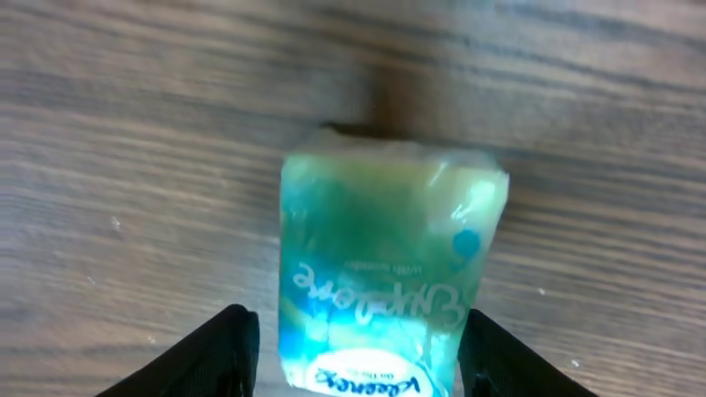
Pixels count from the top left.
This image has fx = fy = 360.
Camera-to-tissue pack seen at [386, 265] range (metres)? Digits only.
0.078
Is the spot at [467, 256] more in the foreground than the counter seen at [134, 132]?
Yes.
What's the camera's distance to the spot at [49, 65] (metres)? Digits only.
0.104
How far is the counter seen at [134, 132] located from the tissue pack seen at [386, 265] (metres)? Digits only.
0.088
